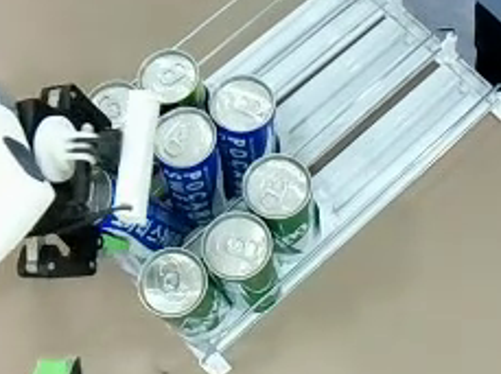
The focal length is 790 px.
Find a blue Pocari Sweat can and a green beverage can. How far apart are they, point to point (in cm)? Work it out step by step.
Blue Pocari Sweat can: pixel (239, 106), depth ≈ 59.8 cm
Green beverage can: pixel (178, 287), depth ≈ 55.6 cm
Offset in the image plane ≈ 13.9 cm
Depth offset = 59.8 - 55.6 = 4.2 cm
Distance = sqrt(offset in the image plane^2 + depth offset^2) = sqrt(13.9^2 + 4.2^2) = 14.5 cm
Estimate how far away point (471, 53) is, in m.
1.75
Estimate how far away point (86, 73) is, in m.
0.79
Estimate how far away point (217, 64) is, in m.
0.78
